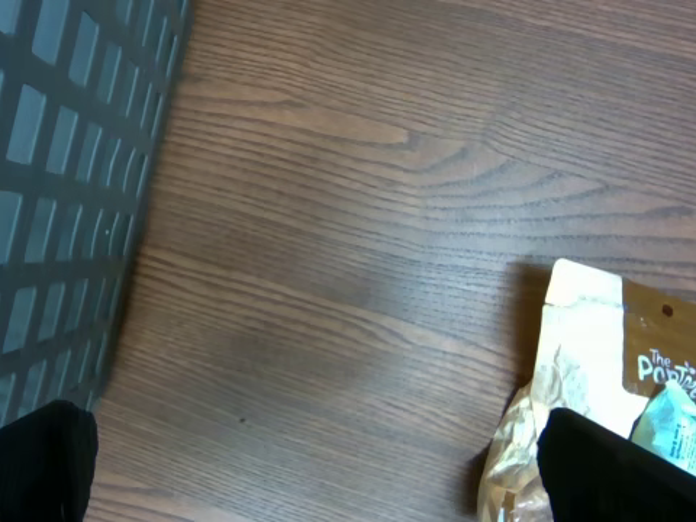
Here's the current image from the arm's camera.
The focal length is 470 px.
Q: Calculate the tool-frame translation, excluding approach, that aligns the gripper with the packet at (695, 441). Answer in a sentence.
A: Aiming the tool tip at the packet at (695, 441) without moving forward requires 19.5 cm right and 11.3 cm down.
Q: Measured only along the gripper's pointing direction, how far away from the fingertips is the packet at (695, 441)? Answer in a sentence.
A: In the gripper's forward direction, the gap from the tips to the packet at (695, 441) measures 10.2 cm.
